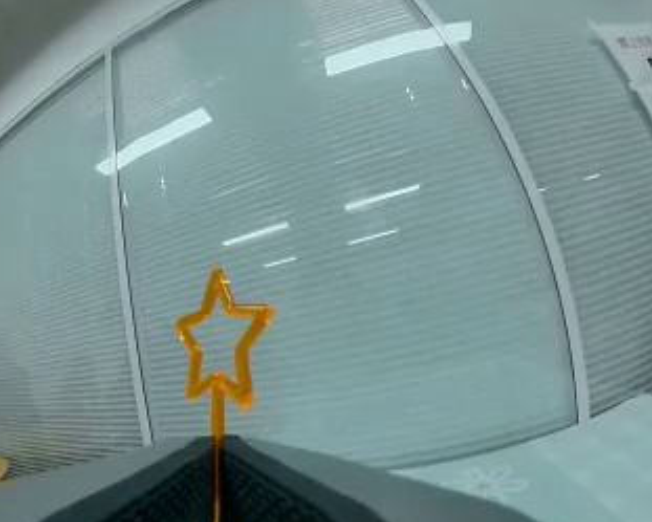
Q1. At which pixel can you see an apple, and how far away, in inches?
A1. This image doesn't seem to have an apple in it.

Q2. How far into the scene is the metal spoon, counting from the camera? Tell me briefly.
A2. I can't spot any metal spoon.

Q3. Where in the image do you see the star stick, and how far from the camera (in inches)?
A3. (219, 344), 30 inches

